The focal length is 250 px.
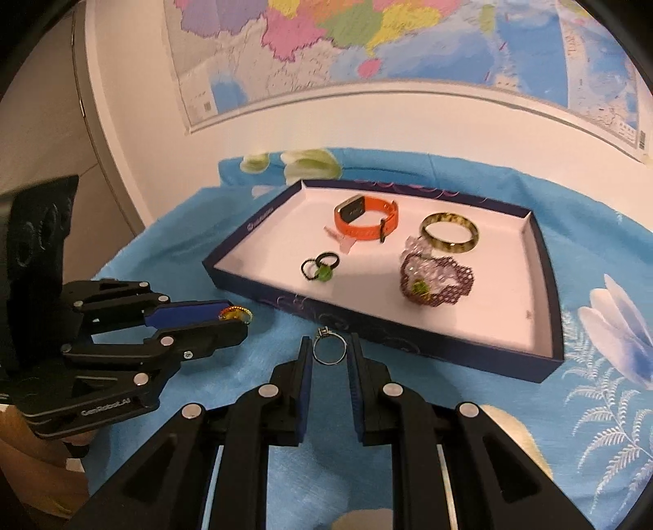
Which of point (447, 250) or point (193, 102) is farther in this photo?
point (193, 102)

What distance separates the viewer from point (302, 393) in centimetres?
8.1

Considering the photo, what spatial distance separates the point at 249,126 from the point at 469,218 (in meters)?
0.440

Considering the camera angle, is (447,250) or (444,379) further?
(447,250)

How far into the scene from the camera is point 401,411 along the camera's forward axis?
0.221 ft

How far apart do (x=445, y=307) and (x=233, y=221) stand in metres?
0.291

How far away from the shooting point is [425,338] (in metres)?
0.136

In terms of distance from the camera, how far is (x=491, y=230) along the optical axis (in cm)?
22.5

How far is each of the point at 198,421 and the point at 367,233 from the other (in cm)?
21.2

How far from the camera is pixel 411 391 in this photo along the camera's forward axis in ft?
0.253

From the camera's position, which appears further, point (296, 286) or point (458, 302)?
point (296, 286)

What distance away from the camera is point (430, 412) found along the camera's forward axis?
6.7cm

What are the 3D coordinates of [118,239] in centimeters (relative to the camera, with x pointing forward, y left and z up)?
(93.8, 107.5, 21.8)

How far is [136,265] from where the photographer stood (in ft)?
1.006

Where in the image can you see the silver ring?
(329,352)

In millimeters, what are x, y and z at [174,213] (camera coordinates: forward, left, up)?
(418, 304, 136)

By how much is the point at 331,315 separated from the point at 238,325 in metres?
0.061

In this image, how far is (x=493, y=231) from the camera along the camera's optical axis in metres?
0.225
